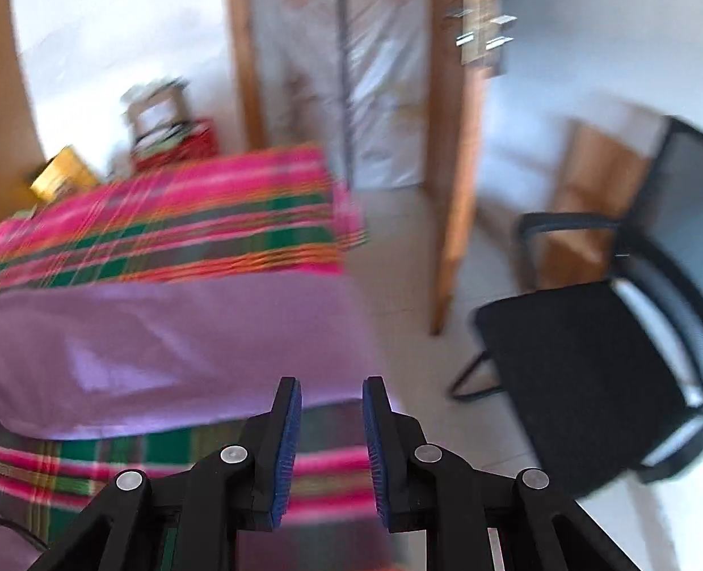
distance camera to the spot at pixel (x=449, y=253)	900 mm
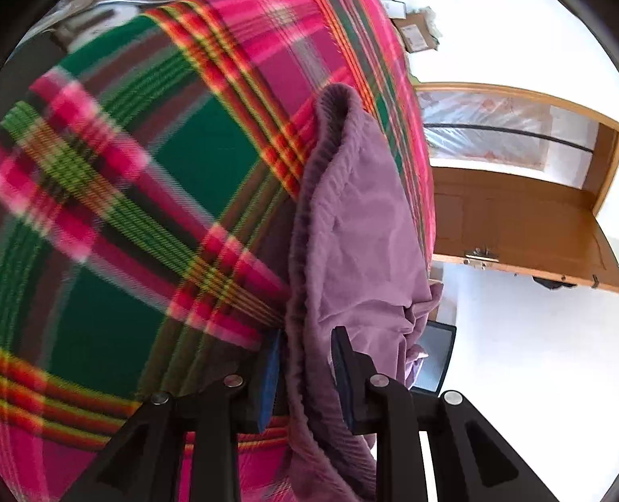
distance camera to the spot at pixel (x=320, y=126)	129 mm
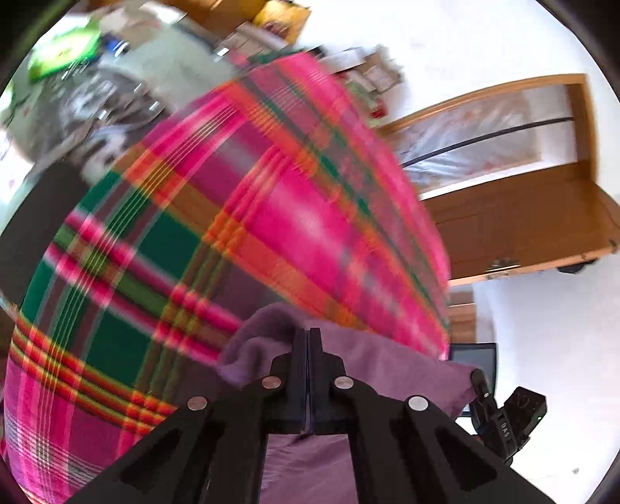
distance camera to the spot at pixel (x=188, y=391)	129 mm
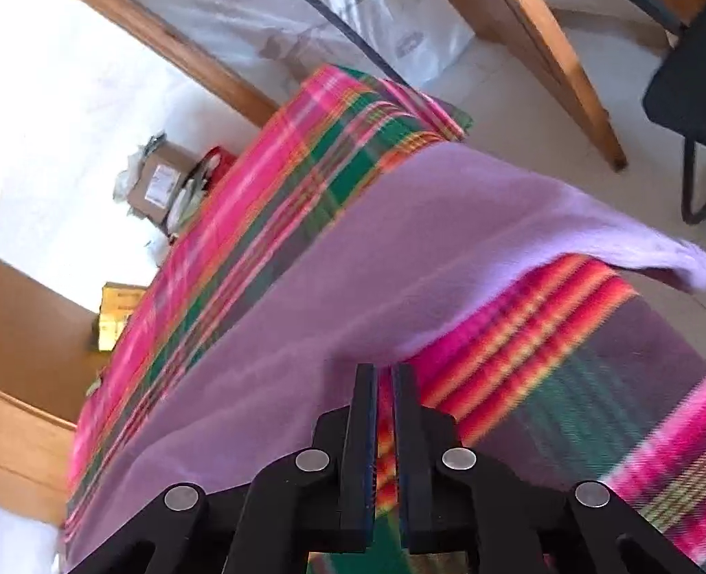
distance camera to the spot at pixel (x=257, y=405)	201 mm
